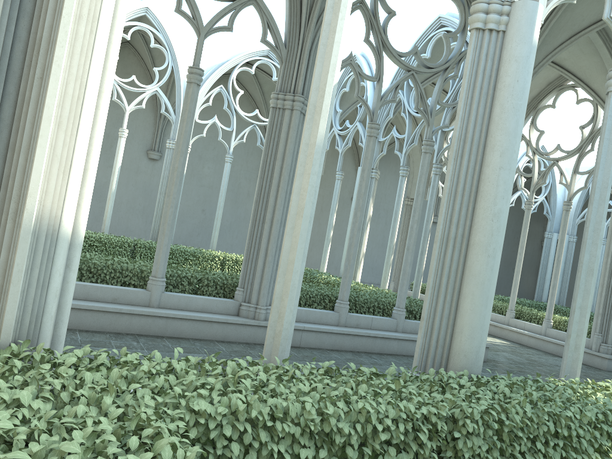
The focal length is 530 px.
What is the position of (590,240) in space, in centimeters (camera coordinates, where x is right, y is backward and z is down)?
(290, -541, 11)

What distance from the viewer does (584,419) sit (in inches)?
152

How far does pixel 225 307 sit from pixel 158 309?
1106 millimetres

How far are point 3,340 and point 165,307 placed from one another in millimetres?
5276

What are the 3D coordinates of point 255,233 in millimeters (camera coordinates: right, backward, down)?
(-825, -8656, 63)

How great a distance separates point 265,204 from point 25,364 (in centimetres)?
607

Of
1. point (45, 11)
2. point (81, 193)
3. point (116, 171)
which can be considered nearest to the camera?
point (45, 11)

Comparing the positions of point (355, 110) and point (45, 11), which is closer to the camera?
point (45, 11)

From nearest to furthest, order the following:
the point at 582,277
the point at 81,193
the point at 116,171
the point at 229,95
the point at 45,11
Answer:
the point at 45,11 → the point at 81,193 → the point at 582,277 → the point at 116,171 → the point at 229,95

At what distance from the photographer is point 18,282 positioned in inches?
113

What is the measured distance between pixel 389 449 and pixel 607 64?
12647 mm

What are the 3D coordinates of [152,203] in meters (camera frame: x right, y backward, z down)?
(-5.87, -20.29, -1.00)

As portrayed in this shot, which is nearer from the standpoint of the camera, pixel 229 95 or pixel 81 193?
pixel 81 193

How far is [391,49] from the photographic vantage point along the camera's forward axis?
9.68m

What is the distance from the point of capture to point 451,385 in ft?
12.4

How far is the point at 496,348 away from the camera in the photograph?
12.8m

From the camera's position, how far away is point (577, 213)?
23.6 m

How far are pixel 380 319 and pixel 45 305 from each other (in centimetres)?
744

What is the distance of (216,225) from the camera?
1710 centimetres

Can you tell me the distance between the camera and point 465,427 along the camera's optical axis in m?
3.37

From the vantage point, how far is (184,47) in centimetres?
1762

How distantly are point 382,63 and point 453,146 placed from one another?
5.56 metres

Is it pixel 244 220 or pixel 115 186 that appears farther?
pixel 244 220
